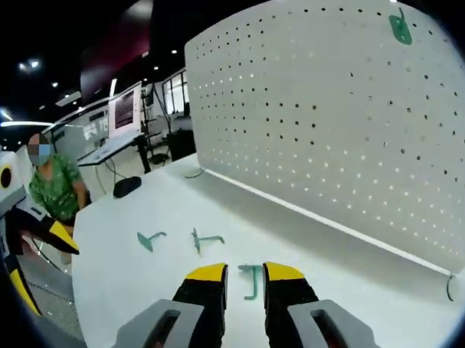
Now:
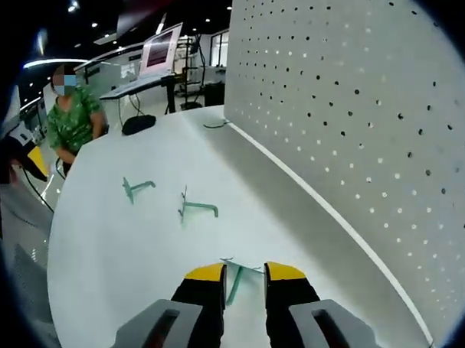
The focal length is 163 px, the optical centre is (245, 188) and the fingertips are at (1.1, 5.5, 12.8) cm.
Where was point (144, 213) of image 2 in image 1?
[165, 256]
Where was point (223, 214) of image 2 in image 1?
[228, 241]
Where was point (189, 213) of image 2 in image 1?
[203, 246]
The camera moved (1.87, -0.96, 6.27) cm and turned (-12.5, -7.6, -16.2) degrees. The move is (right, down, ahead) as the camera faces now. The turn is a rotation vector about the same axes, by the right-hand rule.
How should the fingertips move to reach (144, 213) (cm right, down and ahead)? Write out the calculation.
Same point in image 1: (165, 256)
Lens distortion: large, but it mostly cancels out here
With the camera's turn undone = (165, 256) rotated by (12.5, 7.6, 16.2) degrees = (184, 196)
Disparity in x = 184 − 144 = 40 px
Pixels from centre = 184 − 245 = -61 px
Depth = (focal length × move right − pixels from centre × move ahead) ÷ disparity = (163 × 1.87 − (-61) × 6.27) ÷ 40 = (304.81 − (-382.47)) ÷ 40 = 687.28 ÷ 40 = 17.2 cm
Right of the camera ≈ -12.5 cm
Down from the camera ≈ 3.0 cm
From the fingertips = (right, down, depth) − fingertips = (-12.5, 3.0, 17.2) − (1.1, 5.5, 12.8) = (-13.6, -2.5, 4.4) cm
Between the fingers? no
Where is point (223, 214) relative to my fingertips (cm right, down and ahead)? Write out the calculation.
Same point in image 1: (228, 241)
Lens distortion: small
With the camera's turn undone = (228, 241) rotated by (12.5, 7.6, 16.2) degrees = (241, 200)
Disparity in x = 241 − 223 = 18 px
Pixels from centre = 241 − 245 = -4 px
Depth = (focal length × move right − pixels from centre × move ahead) ÷ disparity = (163 × 1.87 − (-4) × 6.27) ÷ 18 = (304.81 − (-25.08)) ÷ 18 = 329.89 ÷ 18 = 18.3 cm
Right of the camera = (x − centre x) × depth ÷ focal length = (223 − 245) × 18.3 ÷ 163 = -2.5 cm
Down from the camera = (y − centre y) × depth ÷ focal length = (214 − 188) × 18.3 ÷ 163 = 2.9 cm
From the fingertips = (right, down, depth) − fingertips = (-2.5, 2.9, 18.3) − (1.1, 5.5, 12.8) = (-3.6, -2.6, 5.5) cm
Between the fingers? no
